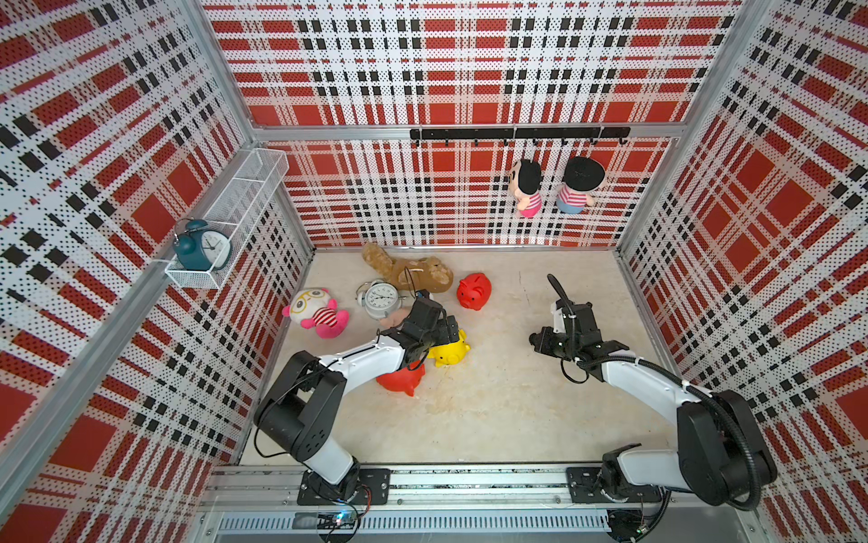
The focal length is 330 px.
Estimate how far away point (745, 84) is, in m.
0.76
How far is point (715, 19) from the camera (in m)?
0.74
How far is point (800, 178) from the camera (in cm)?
63.6
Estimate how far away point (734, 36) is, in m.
0.74
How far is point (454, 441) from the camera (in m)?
0.82
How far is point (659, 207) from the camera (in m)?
1.08
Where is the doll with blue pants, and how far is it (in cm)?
(582, 176), 94.1 cm
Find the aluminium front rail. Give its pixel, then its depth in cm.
(480, 502), 74.2 cm
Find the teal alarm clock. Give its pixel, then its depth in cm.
(198, 248), 62.2 cm
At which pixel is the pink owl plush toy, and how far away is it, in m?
(314, 307), 0.994 m
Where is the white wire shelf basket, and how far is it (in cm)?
(235, 212), 80.2 cm
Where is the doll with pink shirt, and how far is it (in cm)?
(525, 176), 98.6 cm
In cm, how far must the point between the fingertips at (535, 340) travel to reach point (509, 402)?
17.8
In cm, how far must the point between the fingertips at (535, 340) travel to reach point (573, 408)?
19.6
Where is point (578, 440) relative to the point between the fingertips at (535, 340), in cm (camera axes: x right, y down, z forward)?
8.6, 23.1, -8.8
